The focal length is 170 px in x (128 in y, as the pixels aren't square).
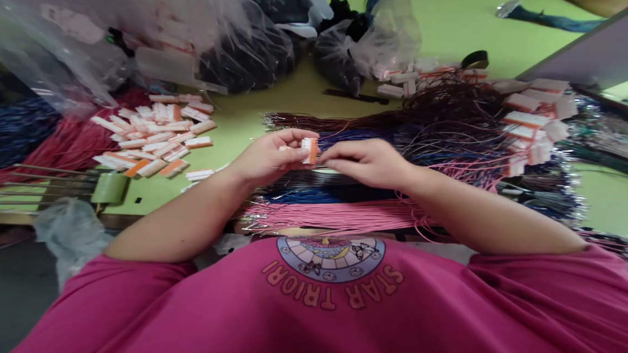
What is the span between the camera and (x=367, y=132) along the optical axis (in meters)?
0.348

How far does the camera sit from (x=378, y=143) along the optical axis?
0.613ft

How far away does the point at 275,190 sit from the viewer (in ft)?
0.993

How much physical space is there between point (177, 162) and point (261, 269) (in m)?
0.279

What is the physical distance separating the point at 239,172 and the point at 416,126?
1.023 ft

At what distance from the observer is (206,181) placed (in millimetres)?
219

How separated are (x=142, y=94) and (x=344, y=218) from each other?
1.640 feet

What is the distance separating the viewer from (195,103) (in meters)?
0.343

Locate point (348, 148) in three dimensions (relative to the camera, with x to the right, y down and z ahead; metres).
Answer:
(0.038, -0.041, 0.195)

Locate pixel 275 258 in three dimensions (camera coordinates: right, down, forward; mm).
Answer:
(-43, 123, 191)

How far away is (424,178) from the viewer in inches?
7.63

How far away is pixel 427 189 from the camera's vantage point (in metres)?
0.197

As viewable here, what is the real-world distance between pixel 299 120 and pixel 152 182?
1.034ft

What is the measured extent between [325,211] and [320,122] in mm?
228

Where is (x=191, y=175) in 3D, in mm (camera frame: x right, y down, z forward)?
(-216, -2, 301)

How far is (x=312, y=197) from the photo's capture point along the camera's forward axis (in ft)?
1.005

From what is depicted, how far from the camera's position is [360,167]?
19.8cm
